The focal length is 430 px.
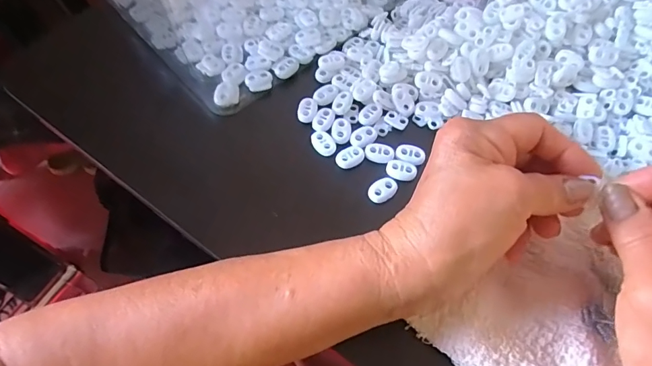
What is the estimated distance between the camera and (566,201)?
23.3cm

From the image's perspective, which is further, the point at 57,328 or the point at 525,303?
the point at 525,303

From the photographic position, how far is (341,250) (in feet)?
0.73

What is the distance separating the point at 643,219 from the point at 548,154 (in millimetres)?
56

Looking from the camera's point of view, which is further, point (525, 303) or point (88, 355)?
point (525, 303)

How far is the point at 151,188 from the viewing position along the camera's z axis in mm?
643

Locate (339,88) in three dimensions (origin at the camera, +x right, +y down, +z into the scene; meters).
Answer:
(0.011, -0.078, 0.352)

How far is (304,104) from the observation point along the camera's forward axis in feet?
1.13

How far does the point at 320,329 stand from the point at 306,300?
0.061 ft

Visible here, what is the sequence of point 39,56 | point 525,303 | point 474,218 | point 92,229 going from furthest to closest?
point 92,229 > point 39,56 > point 525,303 > point 474,218

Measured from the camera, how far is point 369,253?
21.8 cm

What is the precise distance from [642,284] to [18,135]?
2.435 ft

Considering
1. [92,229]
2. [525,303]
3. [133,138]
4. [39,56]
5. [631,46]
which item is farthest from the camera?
[92,229]

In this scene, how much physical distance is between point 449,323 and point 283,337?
0.10m

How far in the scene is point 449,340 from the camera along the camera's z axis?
25.2 cm

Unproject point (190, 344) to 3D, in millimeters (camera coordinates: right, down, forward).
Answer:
(-69, 82, 216)

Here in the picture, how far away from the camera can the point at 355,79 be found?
35.8 centimetres

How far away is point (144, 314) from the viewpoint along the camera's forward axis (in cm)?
22.2

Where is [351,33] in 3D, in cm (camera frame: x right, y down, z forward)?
(2.3, -13.3, 38.1)

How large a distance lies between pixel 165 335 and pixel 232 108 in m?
0.19

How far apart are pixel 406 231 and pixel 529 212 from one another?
62 millimetres

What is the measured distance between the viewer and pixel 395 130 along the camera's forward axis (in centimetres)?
34.0

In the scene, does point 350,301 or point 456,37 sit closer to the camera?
point 350,301
